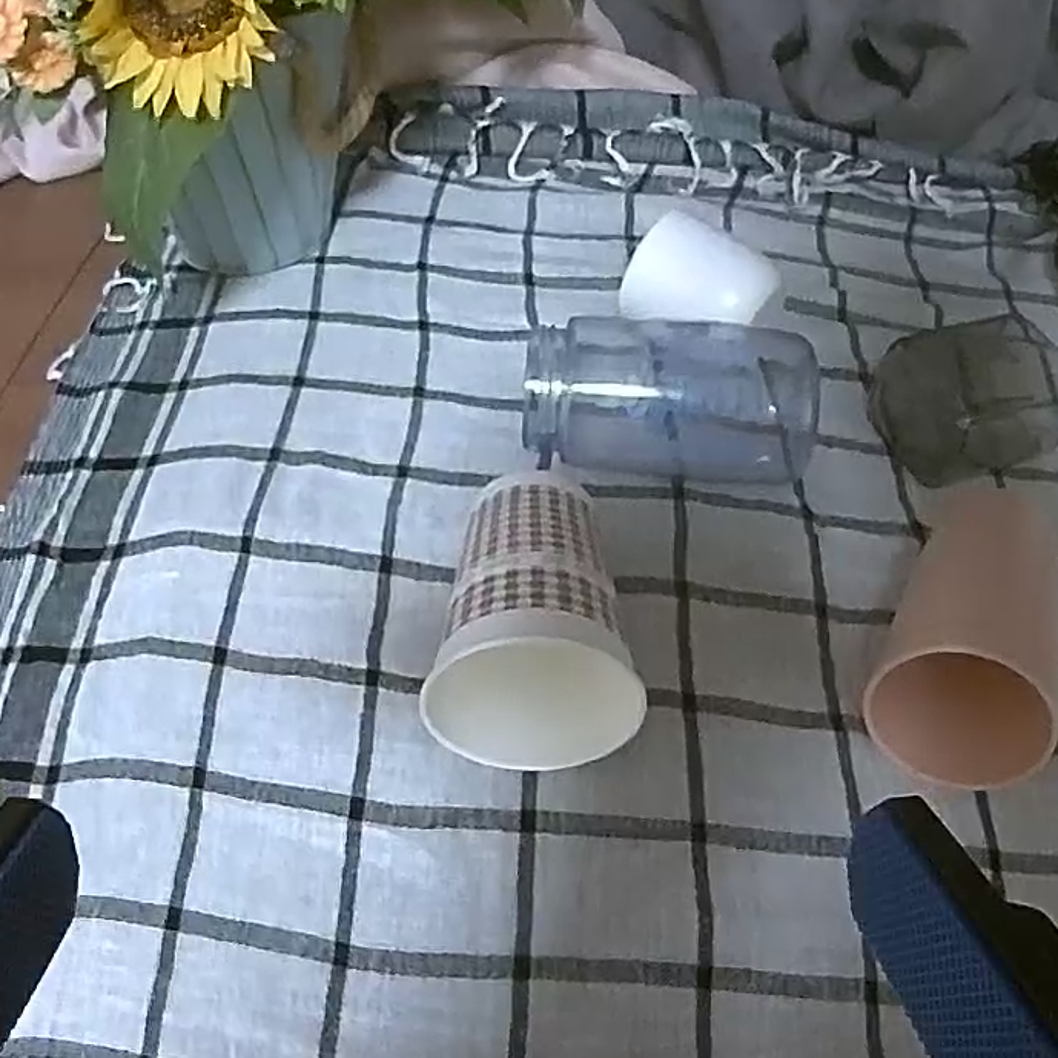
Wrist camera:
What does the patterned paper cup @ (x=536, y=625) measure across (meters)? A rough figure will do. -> 0.06 m
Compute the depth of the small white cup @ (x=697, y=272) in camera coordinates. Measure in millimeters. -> 425 mm
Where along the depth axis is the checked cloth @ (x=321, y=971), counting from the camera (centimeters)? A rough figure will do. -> 28 cm
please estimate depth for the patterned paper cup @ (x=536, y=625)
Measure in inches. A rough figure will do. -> 11 in
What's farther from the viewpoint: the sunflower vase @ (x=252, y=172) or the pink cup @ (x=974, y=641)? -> The sunflower vase
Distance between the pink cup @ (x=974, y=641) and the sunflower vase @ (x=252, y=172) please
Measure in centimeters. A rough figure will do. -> 40 cm
